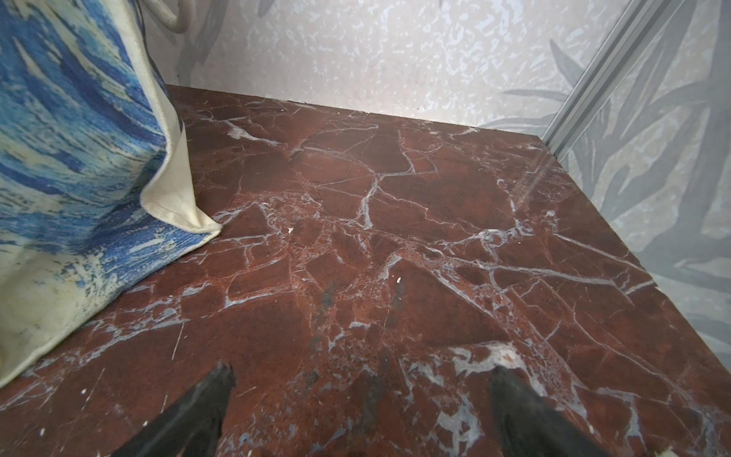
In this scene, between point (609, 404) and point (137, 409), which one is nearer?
point (137, 409)

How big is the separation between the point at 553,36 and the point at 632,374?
38.9 cm

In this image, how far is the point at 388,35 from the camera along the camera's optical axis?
0.357 meters

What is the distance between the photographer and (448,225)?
0.828ft

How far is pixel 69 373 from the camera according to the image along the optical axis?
144 millimetres

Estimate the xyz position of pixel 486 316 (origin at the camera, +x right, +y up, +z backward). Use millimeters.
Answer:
(99, -61, -195)

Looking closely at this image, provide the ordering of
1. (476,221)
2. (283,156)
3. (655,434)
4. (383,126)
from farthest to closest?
(383,126)
(283,156)
(476,221)
(655,434)

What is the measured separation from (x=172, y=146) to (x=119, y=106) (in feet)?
0.109

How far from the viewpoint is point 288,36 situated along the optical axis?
1.188 ft

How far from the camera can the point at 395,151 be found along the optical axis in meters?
0.331

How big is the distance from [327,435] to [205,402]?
0.285 feet

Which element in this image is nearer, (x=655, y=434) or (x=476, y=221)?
(x=655, y=434)

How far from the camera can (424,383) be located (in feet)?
0.529

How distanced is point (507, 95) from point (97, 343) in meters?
0.532

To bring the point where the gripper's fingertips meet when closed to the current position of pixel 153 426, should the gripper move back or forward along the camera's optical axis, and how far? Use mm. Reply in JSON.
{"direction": "back", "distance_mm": 29}

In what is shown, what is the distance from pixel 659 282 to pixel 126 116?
0.499 metres

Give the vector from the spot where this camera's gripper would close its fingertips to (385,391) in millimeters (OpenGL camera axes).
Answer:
(17, -41, -61)

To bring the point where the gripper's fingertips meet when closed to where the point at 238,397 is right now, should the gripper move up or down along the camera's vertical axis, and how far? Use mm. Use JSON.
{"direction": "down", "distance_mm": 38}

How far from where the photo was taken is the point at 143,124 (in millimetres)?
153

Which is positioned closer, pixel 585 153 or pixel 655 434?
pixel 655 434

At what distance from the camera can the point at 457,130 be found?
0.389 metres

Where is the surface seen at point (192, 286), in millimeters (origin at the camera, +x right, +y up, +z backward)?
(-118, -38, -184)

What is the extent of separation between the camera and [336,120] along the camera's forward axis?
0.365 meters

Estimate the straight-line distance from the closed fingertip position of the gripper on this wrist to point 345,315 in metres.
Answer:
0.089

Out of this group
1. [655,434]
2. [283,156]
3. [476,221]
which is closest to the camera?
[655,434]

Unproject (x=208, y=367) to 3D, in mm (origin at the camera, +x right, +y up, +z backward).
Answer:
(-89, -76, -153)

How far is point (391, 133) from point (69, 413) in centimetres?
37.0
